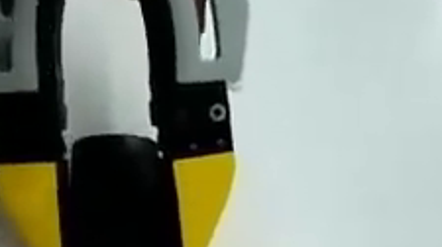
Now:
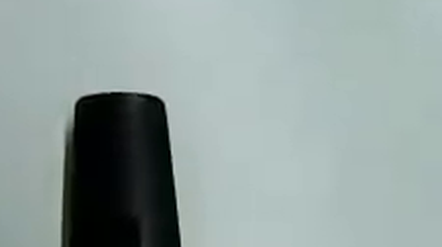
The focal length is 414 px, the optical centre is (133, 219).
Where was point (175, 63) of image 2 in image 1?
out of view
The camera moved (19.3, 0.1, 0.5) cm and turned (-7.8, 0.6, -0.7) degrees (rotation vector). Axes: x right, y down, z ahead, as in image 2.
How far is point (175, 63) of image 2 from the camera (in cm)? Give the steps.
In image 1: out of view, so can't triangulate
Depth ≈ 18.7 cm
